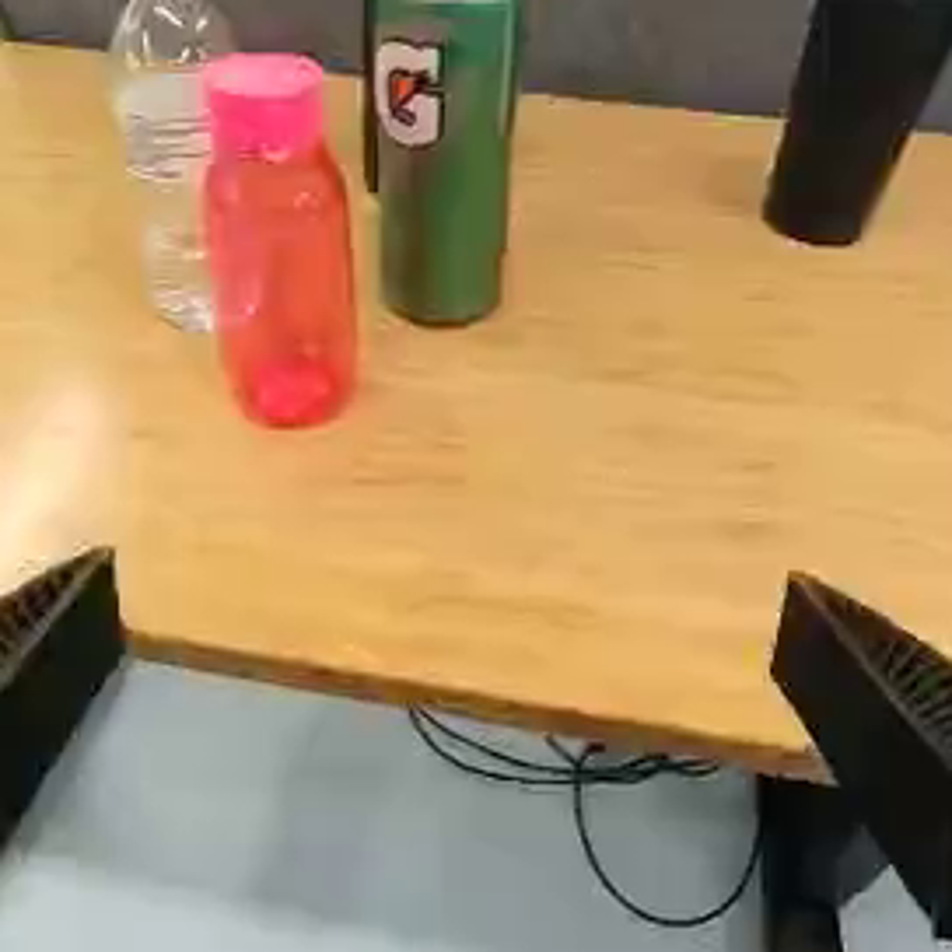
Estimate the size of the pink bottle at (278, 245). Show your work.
Real span ≈ 17.2 cm
Opposite edges: (261, 52), (295, 425)
Apparent span = √((295 − 261)² + (425 − 52)²) = 375 px
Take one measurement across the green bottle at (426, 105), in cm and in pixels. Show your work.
Real span ≈ 7.2 cm
Opposite edges: (368, 101), (512, 111)
Apparent span = √((512 − 368)² + (111 − 101)²) = 144 px
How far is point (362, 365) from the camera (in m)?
0.46
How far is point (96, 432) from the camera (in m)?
0.42
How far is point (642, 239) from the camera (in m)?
0.58
